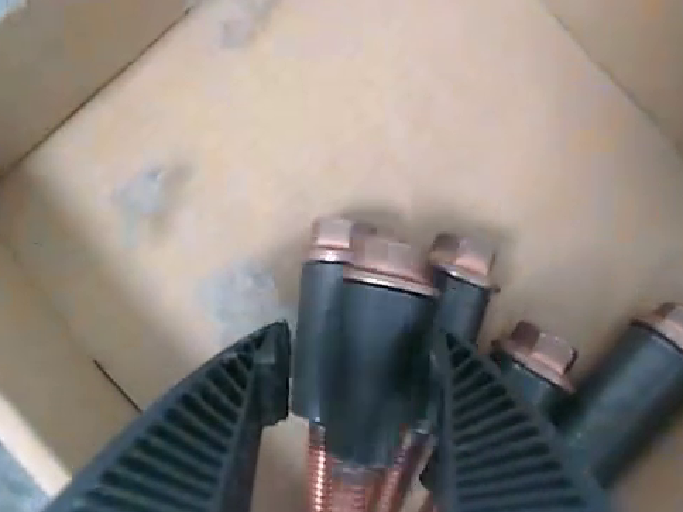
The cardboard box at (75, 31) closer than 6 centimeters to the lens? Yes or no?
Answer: no
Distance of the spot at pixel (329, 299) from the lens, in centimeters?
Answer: 12.8 centimeters
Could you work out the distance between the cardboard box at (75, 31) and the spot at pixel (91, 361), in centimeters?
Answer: 7.7 centimeters
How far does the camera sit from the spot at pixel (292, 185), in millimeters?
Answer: 166 millimeters
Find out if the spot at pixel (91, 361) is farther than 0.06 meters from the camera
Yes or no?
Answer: yes
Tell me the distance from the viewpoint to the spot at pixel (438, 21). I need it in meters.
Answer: 0.169 meters
